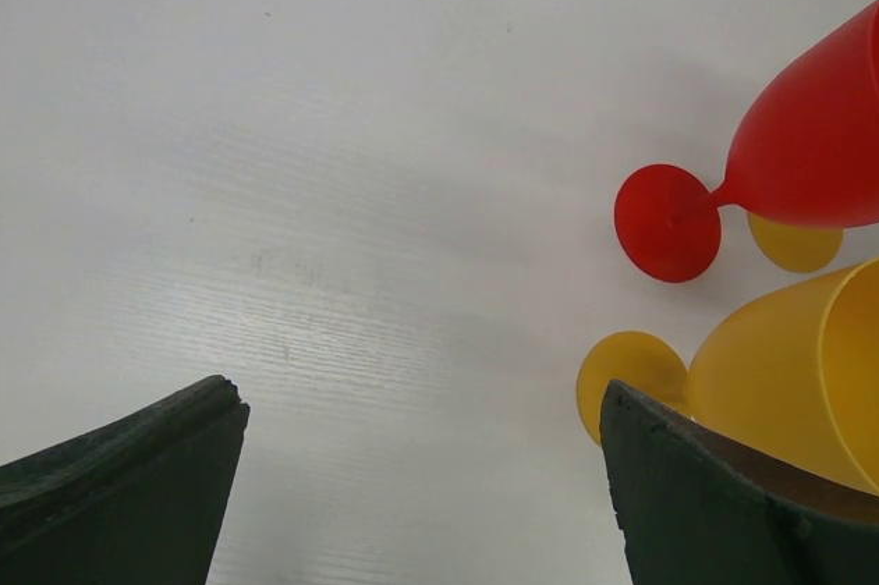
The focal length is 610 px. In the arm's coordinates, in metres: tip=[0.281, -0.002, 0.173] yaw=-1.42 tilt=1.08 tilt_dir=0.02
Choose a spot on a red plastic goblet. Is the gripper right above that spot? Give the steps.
Red plastic goblet: pixel (878, 138)
Spot straight below the gripper: (352, 408)
Gap right in the picture ≈ 0.162 m
Gap up in the picture ≈ 0.091 m
Picture right, in the arm's axes = (cos(yaw), sin(yaw)) = (cos(-1.42), sin(-1.42)) = (0.150, -0.989)
Picture up, in the arm's axes = (-sin(yaw), cos(yaw)) = (0.989, 0.150)
Move = gap right * picture right + gap up * picture up = 0.162 * (0.150, -0.989) + 0.091 * (0.989, 0.150) = (0.114, -0.147) m
Goal = tip + move = (0.281, -0.002) + (0.114, -0.147) = (0.395, -0.149) m
Distance to move = sqrt(0.114^2 + (-0.147)^2) = 0.186 m
Lined up (within 0.02 m)? 0.186 >= 0.02, so no
